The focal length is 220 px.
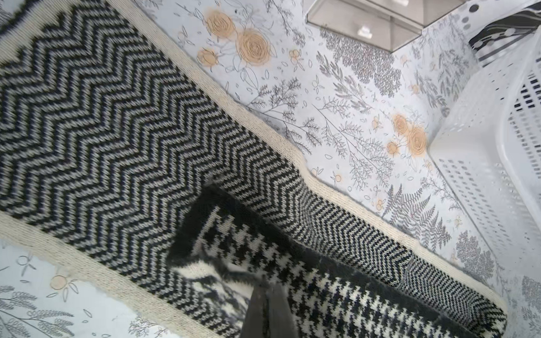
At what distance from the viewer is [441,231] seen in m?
0.354

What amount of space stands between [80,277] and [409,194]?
39.9cm

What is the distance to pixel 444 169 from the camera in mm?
340

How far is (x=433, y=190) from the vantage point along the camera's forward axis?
35.3 cm

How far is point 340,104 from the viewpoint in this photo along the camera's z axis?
0.292 metres

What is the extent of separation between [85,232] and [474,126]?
43.5cm

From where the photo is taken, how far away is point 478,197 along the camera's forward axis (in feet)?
1.063

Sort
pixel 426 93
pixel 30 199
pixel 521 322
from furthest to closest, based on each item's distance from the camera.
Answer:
1. pixel 521 322
2. pixel 426 93
3. pixel 30 199

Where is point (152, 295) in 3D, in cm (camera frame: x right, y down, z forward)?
(-10.7, 10.8, 19.3)

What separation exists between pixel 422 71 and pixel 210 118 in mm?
348

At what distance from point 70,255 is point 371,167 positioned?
33.8cm

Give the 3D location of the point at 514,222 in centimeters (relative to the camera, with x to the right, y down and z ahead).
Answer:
(32.3, 6.7, 29.8)

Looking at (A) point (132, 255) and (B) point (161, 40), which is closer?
(A) point (132, 255)

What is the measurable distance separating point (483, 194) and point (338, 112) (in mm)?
229

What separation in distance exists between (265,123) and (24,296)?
9.68 inches

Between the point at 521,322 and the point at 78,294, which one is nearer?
the point at 78,294

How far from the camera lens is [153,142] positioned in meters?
0.201

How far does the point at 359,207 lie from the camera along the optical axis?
29.2 centimetres

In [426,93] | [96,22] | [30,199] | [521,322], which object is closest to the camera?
[30,199]

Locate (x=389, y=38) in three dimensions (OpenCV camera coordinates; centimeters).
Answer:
(15.9, -16.3, 29.8)

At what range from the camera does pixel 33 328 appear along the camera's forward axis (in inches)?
6.35

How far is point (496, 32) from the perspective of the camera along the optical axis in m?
0.393
